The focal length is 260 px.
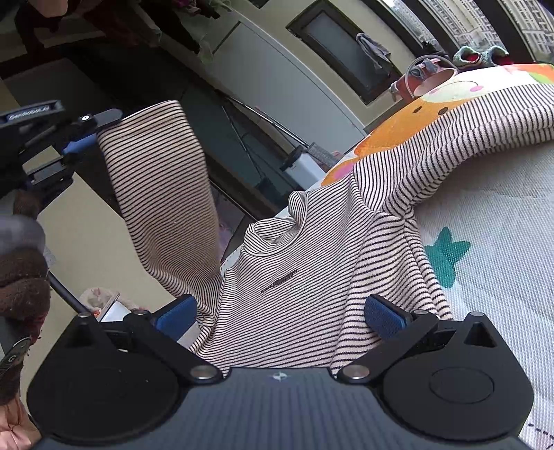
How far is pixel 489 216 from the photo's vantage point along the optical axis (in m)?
0.10

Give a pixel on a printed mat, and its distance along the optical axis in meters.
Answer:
[491,242], 0.096 meters

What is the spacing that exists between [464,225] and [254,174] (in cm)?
225.8

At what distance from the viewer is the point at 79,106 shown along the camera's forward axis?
1.24 metres

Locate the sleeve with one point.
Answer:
(155, 180)

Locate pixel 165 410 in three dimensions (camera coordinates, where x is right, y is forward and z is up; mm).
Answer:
(-24, 42, -37)

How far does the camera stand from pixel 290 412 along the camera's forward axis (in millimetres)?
45

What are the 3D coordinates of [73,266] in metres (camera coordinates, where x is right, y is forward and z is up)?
(-0.676, 0.643, -0.096)

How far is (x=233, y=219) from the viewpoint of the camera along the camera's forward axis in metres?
2.34

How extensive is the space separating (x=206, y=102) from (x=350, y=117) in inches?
51.56

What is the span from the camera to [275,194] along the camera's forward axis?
2.17m

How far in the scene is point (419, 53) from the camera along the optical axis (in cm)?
146.2

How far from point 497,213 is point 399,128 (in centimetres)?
22.7

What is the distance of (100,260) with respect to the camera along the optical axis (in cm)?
72.8

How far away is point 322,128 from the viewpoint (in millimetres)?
2160

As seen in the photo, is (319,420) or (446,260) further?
(446,260)

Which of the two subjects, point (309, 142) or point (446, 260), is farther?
point (309, 142)

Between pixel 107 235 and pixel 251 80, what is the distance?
6.179 ft

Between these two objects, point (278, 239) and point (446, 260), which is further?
point (278, 239)
